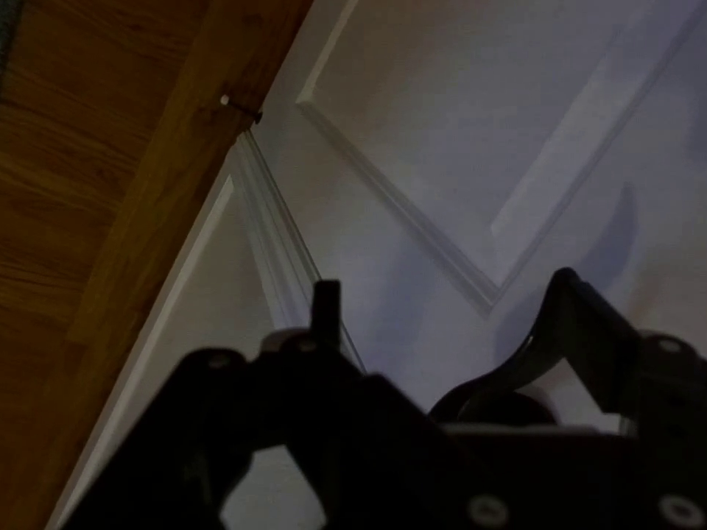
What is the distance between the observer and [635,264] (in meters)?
0.262

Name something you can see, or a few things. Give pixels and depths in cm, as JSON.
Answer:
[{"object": "lever", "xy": [510, 375], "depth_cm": 27.0}]

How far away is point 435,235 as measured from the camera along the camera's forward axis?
0.412 metres

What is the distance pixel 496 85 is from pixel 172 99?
763 millimetres

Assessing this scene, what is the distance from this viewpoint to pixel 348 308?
0.487 meters

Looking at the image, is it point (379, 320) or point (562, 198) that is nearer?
point (562, 198)

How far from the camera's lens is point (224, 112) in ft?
3.437

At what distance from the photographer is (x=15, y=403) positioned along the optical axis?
120.7cm

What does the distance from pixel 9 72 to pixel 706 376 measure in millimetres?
1088

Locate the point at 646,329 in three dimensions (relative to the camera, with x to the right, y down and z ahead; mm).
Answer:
(134, 29, 246)

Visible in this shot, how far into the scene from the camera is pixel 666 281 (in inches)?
9.68

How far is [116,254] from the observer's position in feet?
3.663

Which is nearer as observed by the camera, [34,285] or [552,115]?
[552,115]

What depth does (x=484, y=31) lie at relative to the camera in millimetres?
458

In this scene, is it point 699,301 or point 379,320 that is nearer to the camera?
point 699,301

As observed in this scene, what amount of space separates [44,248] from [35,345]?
0.233 meters

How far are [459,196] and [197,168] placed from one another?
0.798 metres

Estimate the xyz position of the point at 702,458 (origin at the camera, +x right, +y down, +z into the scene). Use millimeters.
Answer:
(52, 29, 80)
